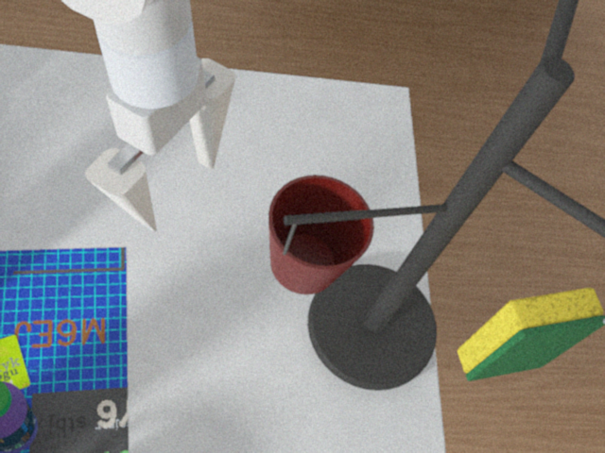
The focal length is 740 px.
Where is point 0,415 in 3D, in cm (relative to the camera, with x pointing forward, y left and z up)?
(57.7, 23.5, -14.8)

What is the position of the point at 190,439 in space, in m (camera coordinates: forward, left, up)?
(0.689, 0.104, -0.199)

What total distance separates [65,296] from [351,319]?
287 mm

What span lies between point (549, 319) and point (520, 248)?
1.303 m

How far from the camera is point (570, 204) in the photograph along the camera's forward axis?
1.522ft

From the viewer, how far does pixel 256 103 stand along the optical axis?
88.8cm

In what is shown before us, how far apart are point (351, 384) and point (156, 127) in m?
0.371

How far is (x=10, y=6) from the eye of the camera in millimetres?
1825

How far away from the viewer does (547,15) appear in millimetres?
2154

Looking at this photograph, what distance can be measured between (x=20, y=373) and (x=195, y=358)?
0.162 metres

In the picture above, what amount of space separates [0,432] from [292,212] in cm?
29.4

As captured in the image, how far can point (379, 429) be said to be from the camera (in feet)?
2.380

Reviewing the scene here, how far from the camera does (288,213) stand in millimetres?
622

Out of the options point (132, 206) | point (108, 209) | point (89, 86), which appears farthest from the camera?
point (89, 86)

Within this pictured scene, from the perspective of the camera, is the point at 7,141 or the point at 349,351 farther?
the point at 7,141

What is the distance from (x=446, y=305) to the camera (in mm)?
1645

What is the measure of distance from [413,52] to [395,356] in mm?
1393

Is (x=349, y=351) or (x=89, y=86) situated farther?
(x=89, y=86)

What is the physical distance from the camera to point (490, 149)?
1.571 feet

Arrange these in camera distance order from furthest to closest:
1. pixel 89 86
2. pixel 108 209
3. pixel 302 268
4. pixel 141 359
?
1. pixel 89 86
2. pixel 108 209
3. pixel 141 359
4. pixel 302 268

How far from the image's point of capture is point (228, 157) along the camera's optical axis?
844mm

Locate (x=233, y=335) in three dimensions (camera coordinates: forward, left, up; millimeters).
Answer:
(745, 70, -110)
